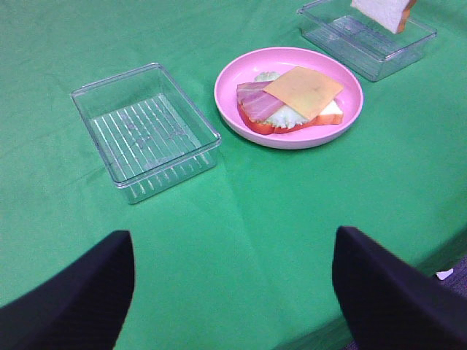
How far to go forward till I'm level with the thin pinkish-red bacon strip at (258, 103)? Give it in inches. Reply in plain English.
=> The thin pinkish-red bacon strip at (258, 103) lies ahead of the gripper tips, along the gripper axis, by 15.5 inches.
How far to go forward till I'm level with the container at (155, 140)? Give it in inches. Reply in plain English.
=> The container at (155, 140) lies ahead of the gripper tips, along the gripper axis, by 14.7 inches.
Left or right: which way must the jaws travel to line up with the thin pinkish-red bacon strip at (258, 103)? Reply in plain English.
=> The side of the gripper that the thin pinkish-red bacon strip at (258, 103) is on is the right.
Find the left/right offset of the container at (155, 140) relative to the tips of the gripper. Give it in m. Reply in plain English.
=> The lateral offset of the container at (155, 140) from the gripper fingertips is 0.101 metres to the left.
